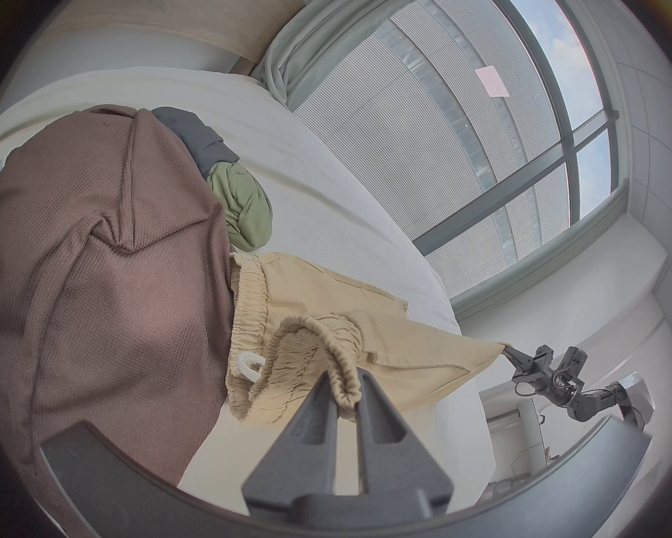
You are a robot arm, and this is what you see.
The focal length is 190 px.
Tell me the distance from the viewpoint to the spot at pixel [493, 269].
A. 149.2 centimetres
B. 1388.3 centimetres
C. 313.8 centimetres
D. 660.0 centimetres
A.
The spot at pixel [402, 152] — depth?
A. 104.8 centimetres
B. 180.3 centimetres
A.
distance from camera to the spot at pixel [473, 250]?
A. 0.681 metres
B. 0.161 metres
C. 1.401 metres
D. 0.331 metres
C.
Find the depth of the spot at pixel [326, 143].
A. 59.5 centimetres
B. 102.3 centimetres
B.
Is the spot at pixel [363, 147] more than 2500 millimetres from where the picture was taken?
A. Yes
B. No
B.
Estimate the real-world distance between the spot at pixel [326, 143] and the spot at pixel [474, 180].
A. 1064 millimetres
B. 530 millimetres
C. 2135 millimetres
A.
